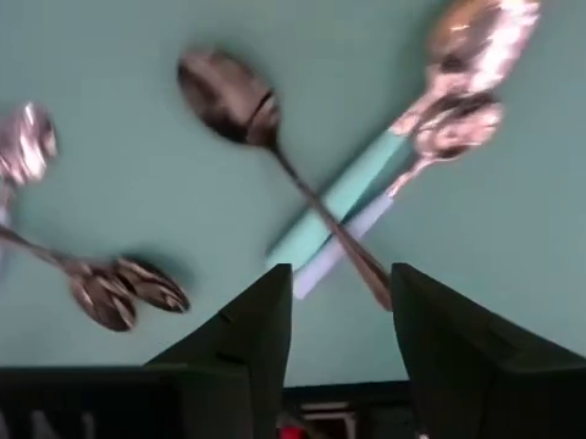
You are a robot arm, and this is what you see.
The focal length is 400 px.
1. If you spun the picture half a turn, which of the dark spoon @ column 230, row 90 or the teal-handled spoon @ column 340, row 200 would sit higher in the frame?
The teal-handled spoon
2. Scanning this photo from bottom to top, which do you reach first, the teal-handled spoon @ column 340, row 200 or the dark spoon @ column 230, row 90?
The teal-handled spoon
3. From the camera's view, which side of the teal-handled spoon @ column 340, row 200 should I push, left or right, to slide it away from the dark spoon @ column 230, row 90?
Left
4. Suppose a caption reads 'the teal-handled spoon @ column 340, row 200 appears on the right side of the dark spoon @ column 230, row 90'. Is the caption in error?
No
